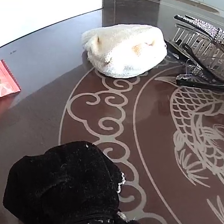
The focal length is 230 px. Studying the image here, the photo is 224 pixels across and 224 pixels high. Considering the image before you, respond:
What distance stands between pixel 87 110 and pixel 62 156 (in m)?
0.085

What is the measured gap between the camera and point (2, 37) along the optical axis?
10.78 inches

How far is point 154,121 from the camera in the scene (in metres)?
0.171

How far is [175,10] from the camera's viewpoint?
0.430 metres

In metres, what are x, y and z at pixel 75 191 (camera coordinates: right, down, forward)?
(-0.014, 0.031, 0.086)

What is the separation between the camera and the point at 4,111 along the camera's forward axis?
17.7 centimetres

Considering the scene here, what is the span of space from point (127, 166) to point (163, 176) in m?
0.023

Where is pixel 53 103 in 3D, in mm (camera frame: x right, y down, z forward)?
(-47, -8, 184)

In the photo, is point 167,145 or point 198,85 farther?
point 198,85

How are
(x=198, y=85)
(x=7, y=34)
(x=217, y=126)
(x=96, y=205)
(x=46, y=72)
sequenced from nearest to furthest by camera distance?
(x=96, y=205) < (x=217, y=126) < (x=198, y=85) < (x=46, y=72) < (x=7, y=34)

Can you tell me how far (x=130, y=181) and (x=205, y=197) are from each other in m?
0.047

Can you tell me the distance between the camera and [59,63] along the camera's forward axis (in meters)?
0.236

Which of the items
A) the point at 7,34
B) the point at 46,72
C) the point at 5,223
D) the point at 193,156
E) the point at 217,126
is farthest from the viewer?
the point at 7,34

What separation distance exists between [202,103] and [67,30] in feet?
0.705

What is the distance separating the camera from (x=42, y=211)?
8.8 cm

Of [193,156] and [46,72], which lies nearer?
[193,156]

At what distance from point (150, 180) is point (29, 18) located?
0.905 ft

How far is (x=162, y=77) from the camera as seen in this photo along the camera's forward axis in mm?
220

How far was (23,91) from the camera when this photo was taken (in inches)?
7.81

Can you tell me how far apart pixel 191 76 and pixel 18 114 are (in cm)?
15.6

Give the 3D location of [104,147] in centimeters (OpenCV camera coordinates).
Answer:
(-0.5, 2.3, 15.0)

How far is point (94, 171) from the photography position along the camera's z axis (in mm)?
92

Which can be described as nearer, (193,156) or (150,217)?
(150,217)
